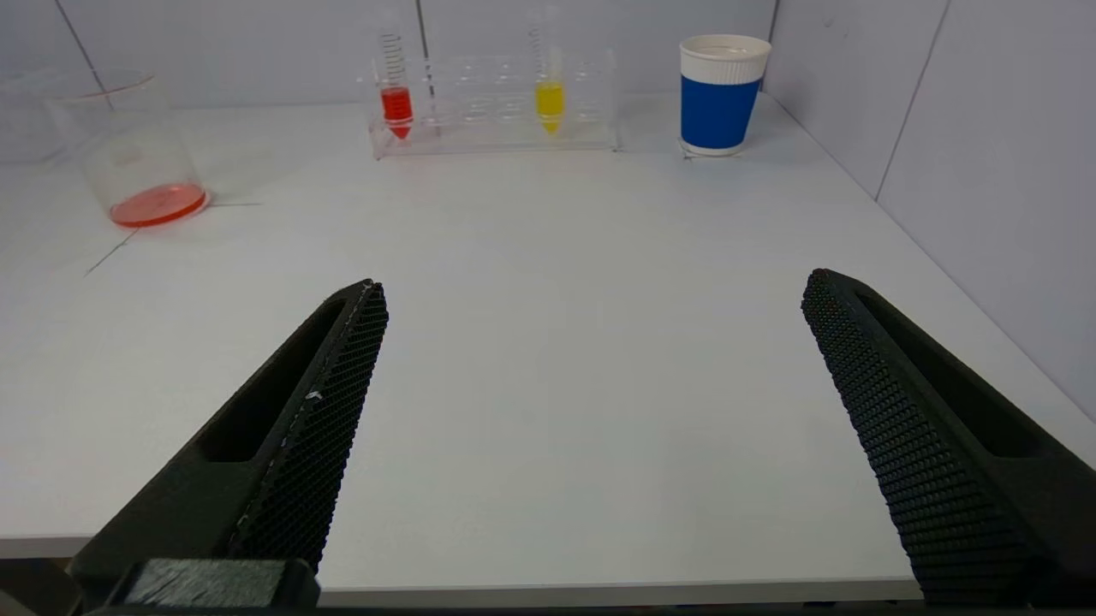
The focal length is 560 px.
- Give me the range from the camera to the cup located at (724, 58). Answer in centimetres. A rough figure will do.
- ~46 centimetres.
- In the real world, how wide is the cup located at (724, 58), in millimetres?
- ~63 millimetres.
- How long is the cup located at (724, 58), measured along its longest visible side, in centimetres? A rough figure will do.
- ~11 centimetres.
